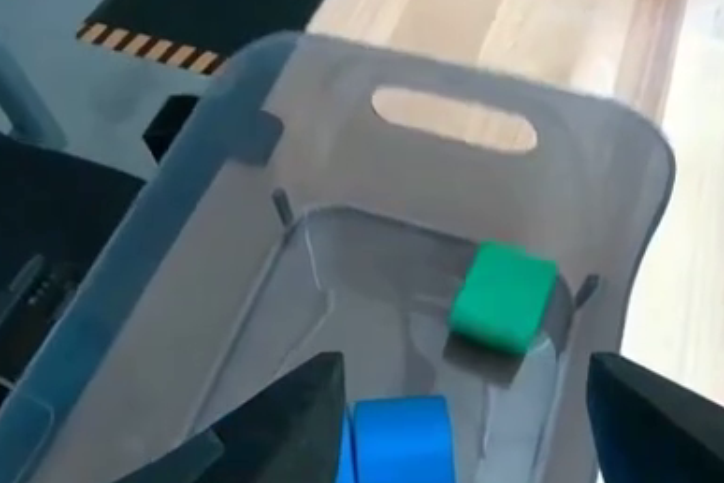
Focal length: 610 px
Between the green block located at x=504, y=296 and the blue block located at x=403, y=455, which lies closer to the gripper fingers?

blue block

